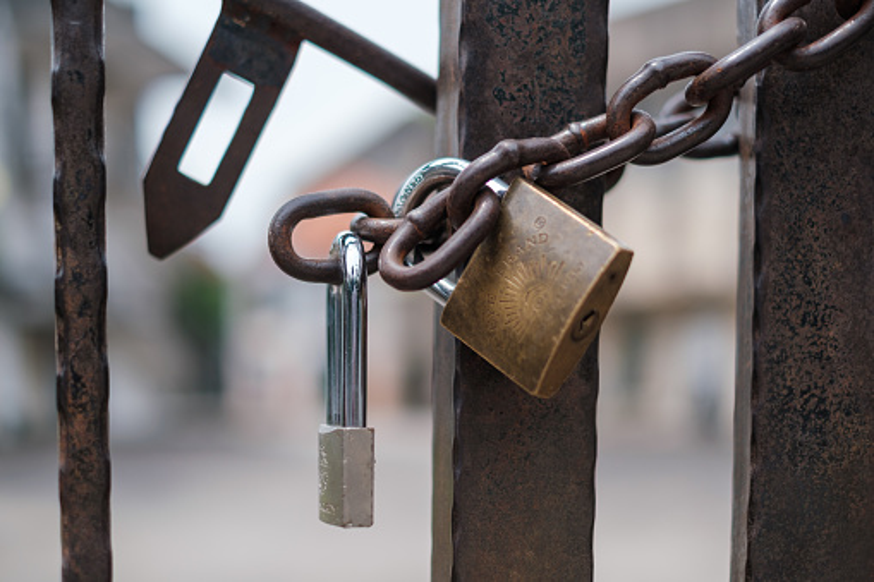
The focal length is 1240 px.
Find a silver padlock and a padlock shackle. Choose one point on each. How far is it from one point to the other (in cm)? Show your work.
Silver padlock: pixel (347, 397), depth ~ 39.5 cm
Padlock shackle: pixel (347, 337), depth ~ 39.4 cm
Offset in the image plane ~ 1.9 cm
Depth offset = 39.5 - 39.4 = 0.1 cm
Straight-line distance = sqrt(offset in the image plane**2 + depth offset**2) = sqrt(1.9**2 + 0.1**2) = 1.9 cm
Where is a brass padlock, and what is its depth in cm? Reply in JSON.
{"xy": [536, 289], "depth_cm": 36.0}
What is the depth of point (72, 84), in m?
0.399
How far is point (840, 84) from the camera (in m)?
0.401
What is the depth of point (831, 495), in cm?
40.9
